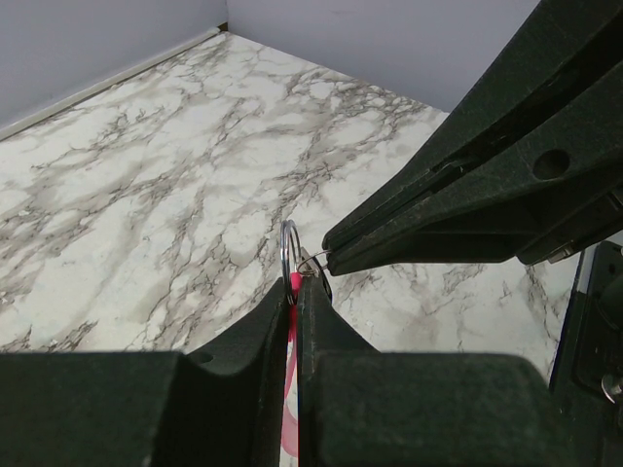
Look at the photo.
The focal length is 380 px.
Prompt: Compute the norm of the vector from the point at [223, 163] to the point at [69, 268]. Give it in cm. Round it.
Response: Roughly 22 centimeters in a straight line.

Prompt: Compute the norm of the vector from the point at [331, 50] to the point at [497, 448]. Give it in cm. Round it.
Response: Roughly 77 centimeters in a straight line.

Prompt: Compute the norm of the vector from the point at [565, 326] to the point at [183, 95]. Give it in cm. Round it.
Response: Roughly 60 centimeters in a straight line.

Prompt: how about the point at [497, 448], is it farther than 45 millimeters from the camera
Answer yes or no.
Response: no

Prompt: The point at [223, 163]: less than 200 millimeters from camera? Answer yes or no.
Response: no

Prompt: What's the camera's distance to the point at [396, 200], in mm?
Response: Depth: 133 millimeters.

